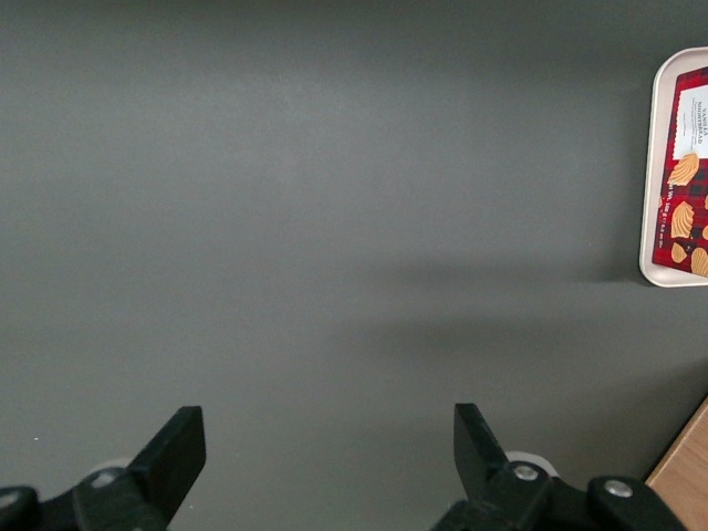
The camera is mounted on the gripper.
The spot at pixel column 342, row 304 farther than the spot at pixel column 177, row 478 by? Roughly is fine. About 0.42 metres further away.
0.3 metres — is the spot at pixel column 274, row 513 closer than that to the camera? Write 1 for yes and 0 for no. 0
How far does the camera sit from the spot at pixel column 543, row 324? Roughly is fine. Approximately 0.54 metres.
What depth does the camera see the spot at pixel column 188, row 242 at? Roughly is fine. I'd say 0.54 metres.
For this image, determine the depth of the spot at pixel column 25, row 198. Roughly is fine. I'd say 0.54 metres.
